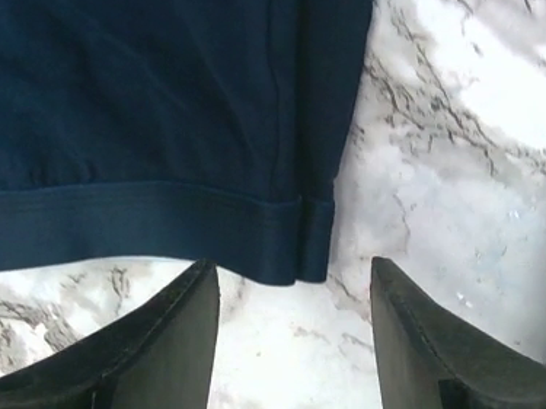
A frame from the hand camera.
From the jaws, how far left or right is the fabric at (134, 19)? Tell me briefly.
The side-to-side move that centers the gripper on the fabric at (134, 19) is 2.3in left.
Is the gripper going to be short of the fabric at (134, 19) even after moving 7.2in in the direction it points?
No.
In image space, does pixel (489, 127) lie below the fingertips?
No.
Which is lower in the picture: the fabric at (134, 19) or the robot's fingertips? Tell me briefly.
In the picture, the robot's fingertips appear lower than the fabric at (134, 19).
